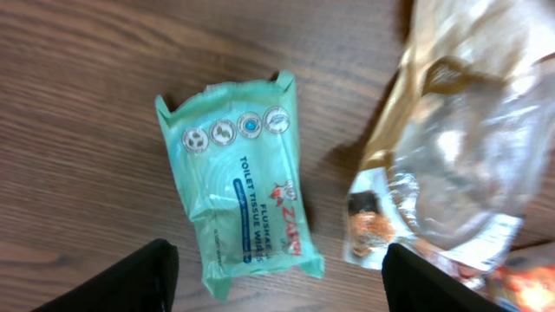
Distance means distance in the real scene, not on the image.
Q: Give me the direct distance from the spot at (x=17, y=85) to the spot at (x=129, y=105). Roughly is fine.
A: about 6 cm
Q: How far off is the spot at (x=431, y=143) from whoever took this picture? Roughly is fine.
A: about 15 cm
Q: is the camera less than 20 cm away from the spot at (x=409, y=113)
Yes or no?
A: yes
